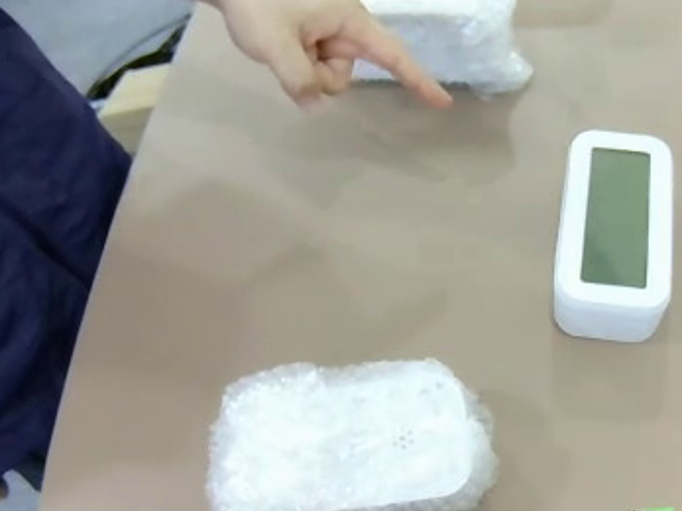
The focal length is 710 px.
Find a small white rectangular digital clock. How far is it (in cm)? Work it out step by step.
Position in the image: (612, 262)
Endpoints: (559, 234), (671, 237)
Size in pixels = sqrt((671 - 559)^2 + (237 - 234)^2) = 112 px
Real size: about 7.0 cm
Distance = focal length * real size / size in pixels = 710 * 7.0 / 112 = 44.4 cm
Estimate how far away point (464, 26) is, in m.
0.50
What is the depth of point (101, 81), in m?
1.90
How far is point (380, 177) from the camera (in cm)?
53.1
